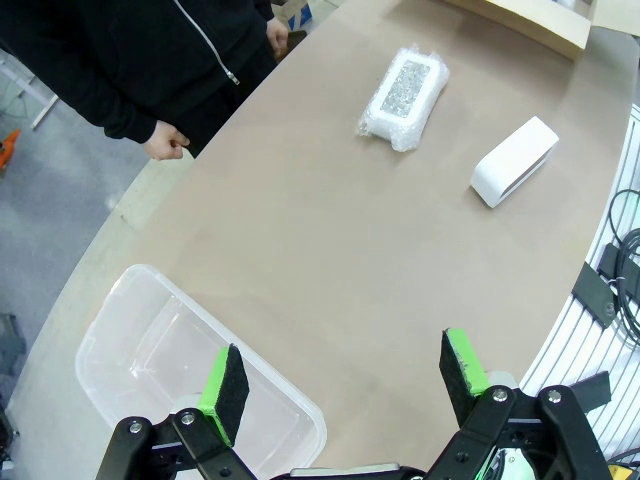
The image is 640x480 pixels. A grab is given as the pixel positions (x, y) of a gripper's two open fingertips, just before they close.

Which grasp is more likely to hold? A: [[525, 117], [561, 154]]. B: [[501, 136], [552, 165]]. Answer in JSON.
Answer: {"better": "B", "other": "off_balance"}

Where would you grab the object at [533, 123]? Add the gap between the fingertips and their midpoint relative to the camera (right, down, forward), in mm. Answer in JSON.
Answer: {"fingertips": [[491, 140], [538, 182]], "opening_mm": 87, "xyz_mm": [265, -112, 428]}

